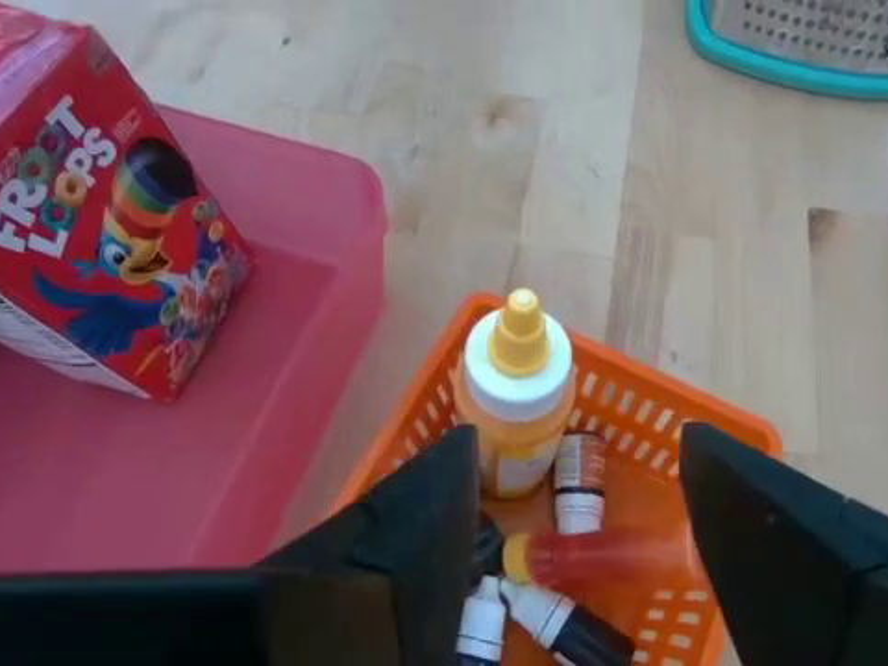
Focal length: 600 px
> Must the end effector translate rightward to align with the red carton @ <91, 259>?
nope
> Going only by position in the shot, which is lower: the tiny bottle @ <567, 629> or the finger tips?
The tiny bottle @ <567, 629> is lower in the shot.
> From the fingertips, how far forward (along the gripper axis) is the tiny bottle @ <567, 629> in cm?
5.1 centimetres from the fingertips.
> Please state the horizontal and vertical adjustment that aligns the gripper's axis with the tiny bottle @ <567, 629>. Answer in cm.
Go 0.4 centimetres right and 9.7 centimetres down.
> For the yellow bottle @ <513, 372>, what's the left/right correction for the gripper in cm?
Maybe 1.2 centimetres left.
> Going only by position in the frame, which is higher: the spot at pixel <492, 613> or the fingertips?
The fingertips are higher in the frame.
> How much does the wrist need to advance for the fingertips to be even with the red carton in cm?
8.5 centimetres.
